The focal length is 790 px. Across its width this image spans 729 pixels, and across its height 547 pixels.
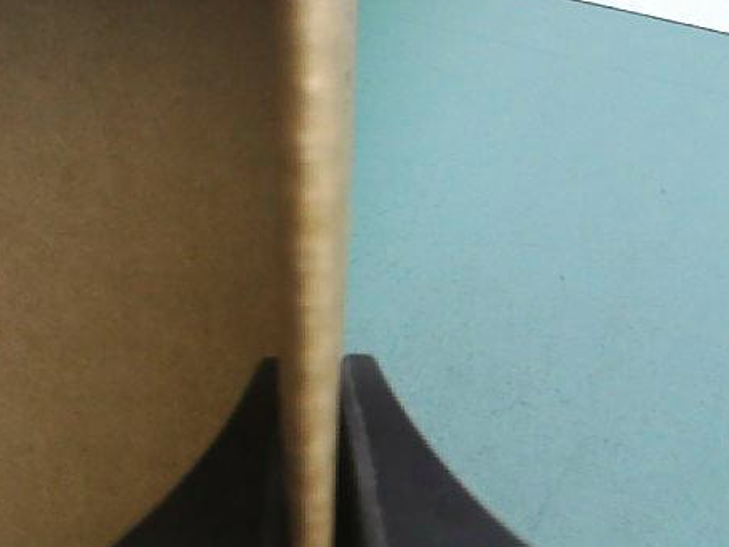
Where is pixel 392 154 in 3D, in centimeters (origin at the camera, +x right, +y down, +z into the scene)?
(1.8, -7.5, 49.3)

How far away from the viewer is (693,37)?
1.803ft

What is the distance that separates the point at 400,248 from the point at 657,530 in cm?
18.9

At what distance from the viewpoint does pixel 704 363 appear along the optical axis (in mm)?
442

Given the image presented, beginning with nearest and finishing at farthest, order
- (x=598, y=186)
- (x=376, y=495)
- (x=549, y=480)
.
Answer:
1. (x=376, y=495)
2. (x=549, y=480)
3. (x=598, y=186)

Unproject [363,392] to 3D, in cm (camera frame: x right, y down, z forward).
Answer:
(0.0, 1.6, 10.9)

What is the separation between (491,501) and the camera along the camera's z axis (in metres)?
0.40

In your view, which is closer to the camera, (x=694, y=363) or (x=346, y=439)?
(x=346, y=439)

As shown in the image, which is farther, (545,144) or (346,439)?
(545,144)

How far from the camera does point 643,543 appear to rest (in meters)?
0.40

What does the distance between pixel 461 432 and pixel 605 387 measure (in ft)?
0.27

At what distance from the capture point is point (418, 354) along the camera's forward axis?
1.426ft

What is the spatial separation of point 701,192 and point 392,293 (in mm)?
200

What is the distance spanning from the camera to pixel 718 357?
1.459 ft

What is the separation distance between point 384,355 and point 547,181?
0.15 metres

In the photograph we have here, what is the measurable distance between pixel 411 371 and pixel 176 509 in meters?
0.35

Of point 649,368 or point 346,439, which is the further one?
point 649,368

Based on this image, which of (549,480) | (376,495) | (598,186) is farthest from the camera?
(598,186)

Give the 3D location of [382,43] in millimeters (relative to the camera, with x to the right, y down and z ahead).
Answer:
(13, -158, 534)

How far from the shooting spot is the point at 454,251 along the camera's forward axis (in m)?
0.46

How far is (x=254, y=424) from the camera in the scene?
97 mm

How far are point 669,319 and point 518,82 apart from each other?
17.9 centimetres

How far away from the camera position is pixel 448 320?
44.4 centimetres
